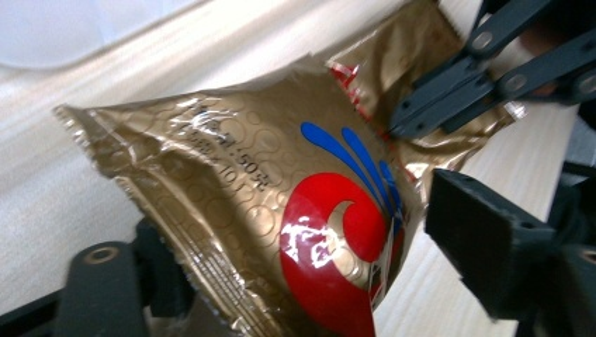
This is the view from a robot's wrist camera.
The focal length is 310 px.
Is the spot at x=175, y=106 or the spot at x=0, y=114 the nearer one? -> spot at x=175, y=106
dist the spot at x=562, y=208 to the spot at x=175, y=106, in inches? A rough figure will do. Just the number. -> 14
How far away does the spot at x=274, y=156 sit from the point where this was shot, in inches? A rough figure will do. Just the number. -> 3
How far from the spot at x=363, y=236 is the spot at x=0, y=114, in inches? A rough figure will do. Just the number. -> 5
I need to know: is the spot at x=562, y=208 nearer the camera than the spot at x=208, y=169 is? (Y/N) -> N
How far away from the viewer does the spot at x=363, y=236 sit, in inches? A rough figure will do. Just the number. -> 3
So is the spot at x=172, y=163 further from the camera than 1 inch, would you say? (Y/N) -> Y
